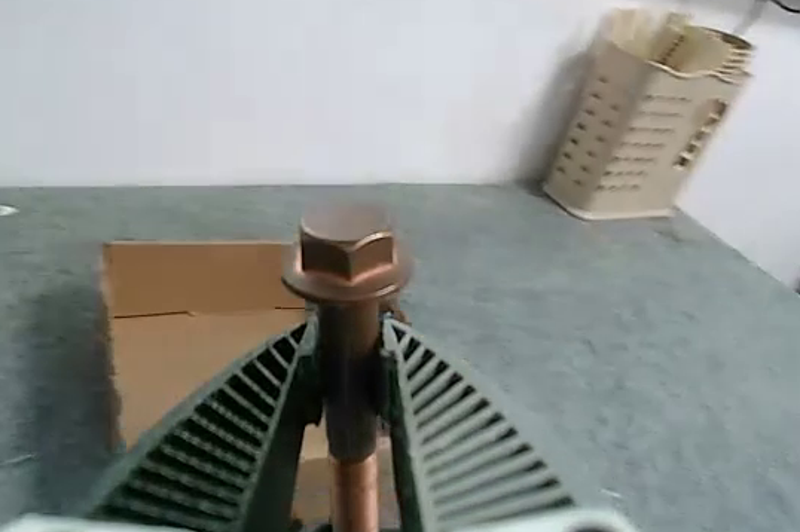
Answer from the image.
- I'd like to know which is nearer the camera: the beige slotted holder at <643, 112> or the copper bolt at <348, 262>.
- The copper bolt is in front.
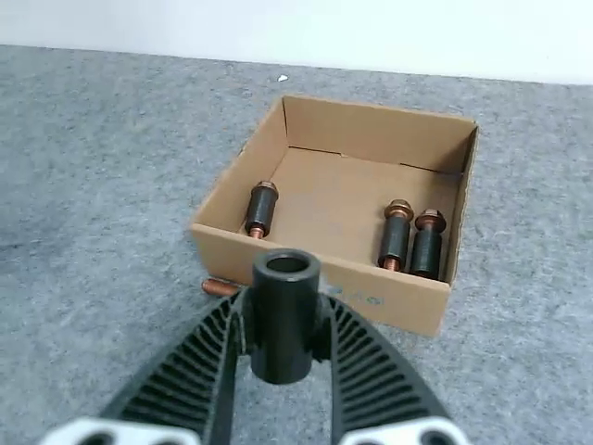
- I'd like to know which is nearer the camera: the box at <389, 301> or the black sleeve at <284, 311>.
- The black sleeve is in front.
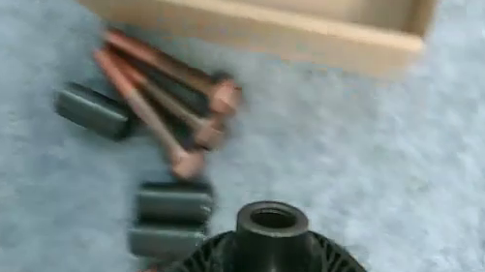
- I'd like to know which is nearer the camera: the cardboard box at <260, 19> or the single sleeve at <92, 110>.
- The cardboard box is in front.
